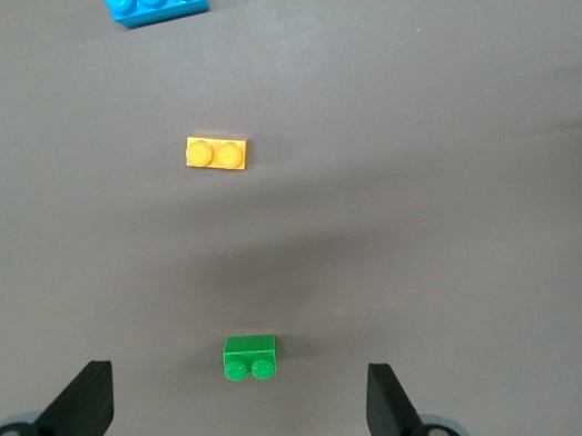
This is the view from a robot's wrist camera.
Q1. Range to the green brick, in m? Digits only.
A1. 0.516

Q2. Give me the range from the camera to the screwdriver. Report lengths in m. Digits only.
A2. screwdriver not found

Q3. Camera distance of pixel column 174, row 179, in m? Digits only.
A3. 0.496

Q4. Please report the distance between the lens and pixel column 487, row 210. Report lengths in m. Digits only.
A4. 0.526

